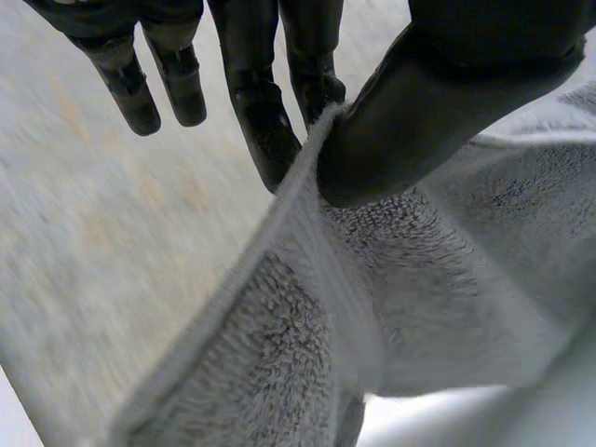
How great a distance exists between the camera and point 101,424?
0.490 meters

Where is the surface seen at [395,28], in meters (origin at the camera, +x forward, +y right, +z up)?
(0.659, 0.175, 0.360)

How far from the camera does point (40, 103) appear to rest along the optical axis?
525mm

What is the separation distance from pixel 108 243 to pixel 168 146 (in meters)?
0.167

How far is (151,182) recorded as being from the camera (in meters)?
0.542

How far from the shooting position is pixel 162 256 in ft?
1.742

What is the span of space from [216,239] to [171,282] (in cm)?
8.9

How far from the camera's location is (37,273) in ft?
1.630

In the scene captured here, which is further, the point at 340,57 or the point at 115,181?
the point at 340,57

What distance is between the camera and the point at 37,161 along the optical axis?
0.514 m

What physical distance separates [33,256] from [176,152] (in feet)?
0.796

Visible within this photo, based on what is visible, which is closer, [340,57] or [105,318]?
[105,318]

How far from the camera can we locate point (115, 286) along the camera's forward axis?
20.22 inches

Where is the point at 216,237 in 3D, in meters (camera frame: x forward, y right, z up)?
(0.550, -0.124, -0.017)

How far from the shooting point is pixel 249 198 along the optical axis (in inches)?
22.34

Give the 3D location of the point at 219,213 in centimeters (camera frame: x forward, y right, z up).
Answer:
(55.6, -12.1, 2.0)

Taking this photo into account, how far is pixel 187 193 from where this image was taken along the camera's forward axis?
1.805 ft

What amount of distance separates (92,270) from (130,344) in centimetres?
11.6

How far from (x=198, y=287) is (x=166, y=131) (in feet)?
0.791

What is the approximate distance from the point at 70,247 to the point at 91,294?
0.073 m

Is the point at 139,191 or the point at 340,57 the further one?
the point at 340,57
